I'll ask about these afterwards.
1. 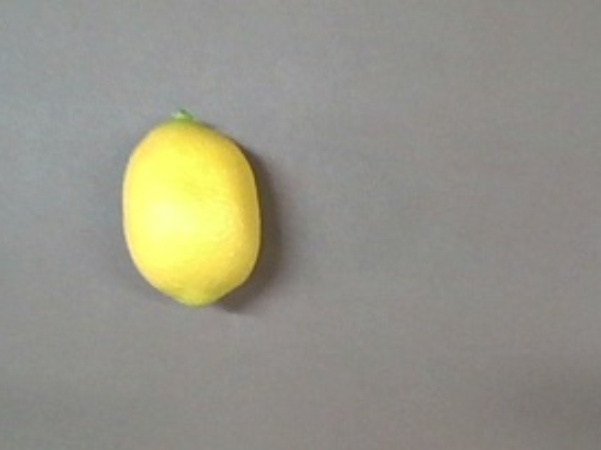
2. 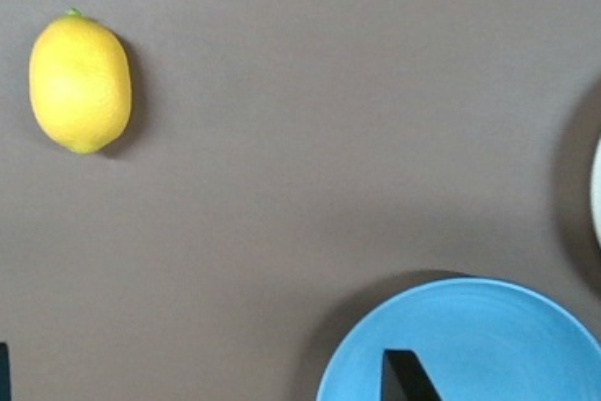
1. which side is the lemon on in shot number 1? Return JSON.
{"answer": "left"}
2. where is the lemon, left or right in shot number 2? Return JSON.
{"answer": "left"}
